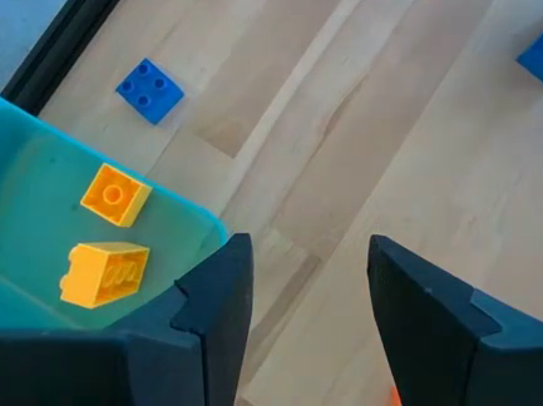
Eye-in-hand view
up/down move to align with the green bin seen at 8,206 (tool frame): down 6.2 cm
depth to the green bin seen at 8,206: 30.1 cm
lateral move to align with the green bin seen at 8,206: left 21.0 cm
